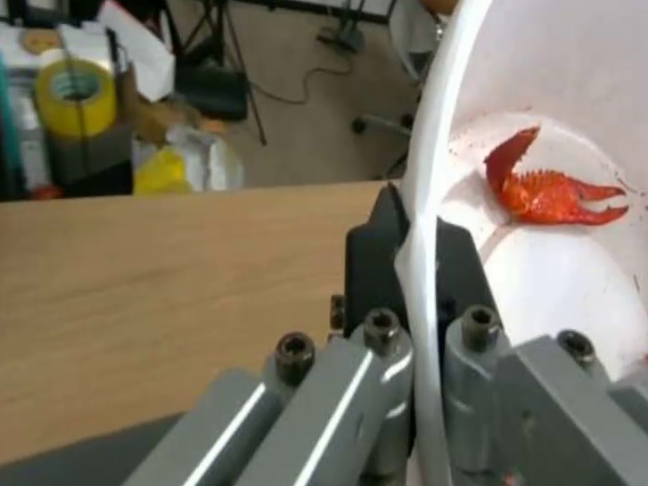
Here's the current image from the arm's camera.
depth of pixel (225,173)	173cm
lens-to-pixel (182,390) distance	50cm
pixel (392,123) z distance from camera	243cm
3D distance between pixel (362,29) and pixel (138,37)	184cm
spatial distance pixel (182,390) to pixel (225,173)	129cm
